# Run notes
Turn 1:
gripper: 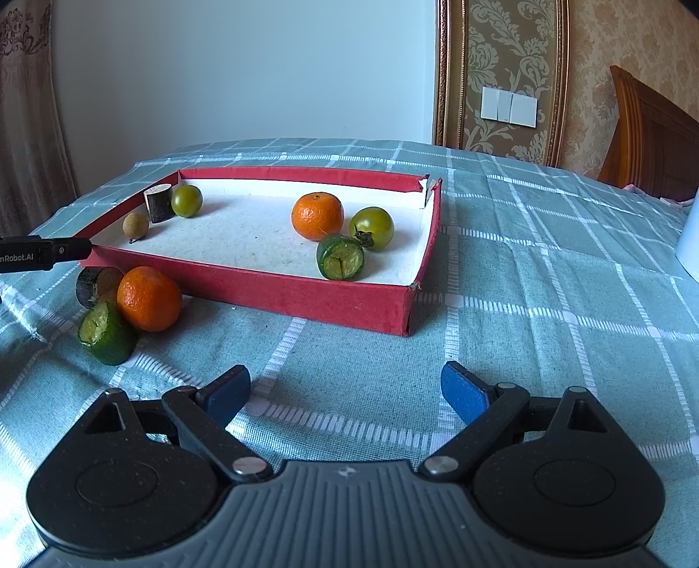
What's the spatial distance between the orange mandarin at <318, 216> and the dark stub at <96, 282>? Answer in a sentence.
They're about 173 mm apart.

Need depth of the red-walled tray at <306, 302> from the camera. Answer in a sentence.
It's roughly 181 mm from the lens.

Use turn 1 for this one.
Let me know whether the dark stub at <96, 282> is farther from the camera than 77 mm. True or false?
true

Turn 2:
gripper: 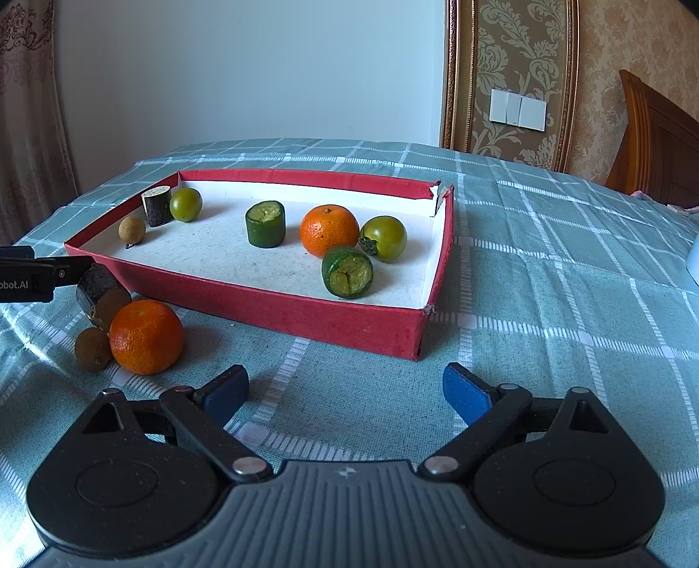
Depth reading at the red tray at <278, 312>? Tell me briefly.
169 mm.

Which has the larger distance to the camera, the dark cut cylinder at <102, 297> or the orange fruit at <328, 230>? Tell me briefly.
The orange fruit.

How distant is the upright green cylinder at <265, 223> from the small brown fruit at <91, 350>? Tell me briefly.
approx 153 mm

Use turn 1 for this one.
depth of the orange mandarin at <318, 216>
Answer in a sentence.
I'd estimate 245 mm.

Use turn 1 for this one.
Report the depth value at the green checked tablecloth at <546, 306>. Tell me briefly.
Roughly 196 mm from the viewpoint.

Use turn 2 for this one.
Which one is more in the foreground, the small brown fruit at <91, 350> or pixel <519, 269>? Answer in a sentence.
It looks like the small brown fruit at <91, 350> is nearer.

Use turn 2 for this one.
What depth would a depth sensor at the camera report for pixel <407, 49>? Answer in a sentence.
It's 657 mm away.

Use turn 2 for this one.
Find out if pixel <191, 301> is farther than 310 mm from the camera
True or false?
false

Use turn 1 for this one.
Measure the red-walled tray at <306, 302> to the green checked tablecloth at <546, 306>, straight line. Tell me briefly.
Around 161 mm, point to point.

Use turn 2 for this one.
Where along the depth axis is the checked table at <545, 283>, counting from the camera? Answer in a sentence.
The camera is 218 mm from the checked table at <545, 283>.

